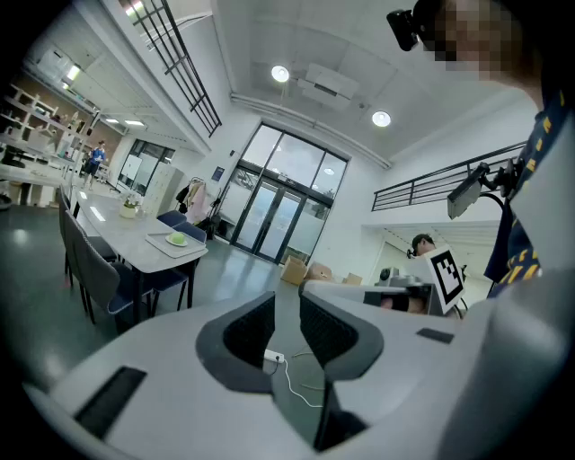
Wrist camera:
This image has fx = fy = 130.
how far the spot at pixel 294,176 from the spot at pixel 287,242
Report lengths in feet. 6.8
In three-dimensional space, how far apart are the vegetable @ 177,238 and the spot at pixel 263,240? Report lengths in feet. 11.3
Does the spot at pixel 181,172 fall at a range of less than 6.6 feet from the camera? no
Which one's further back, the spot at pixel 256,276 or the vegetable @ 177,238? spot at pixel 256,276
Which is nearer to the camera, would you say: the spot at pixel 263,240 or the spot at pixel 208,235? spot at pixel 208,235
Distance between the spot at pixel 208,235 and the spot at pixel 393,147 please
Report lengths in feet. 20.4
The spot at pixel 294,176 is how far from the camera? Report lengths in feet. 13.7
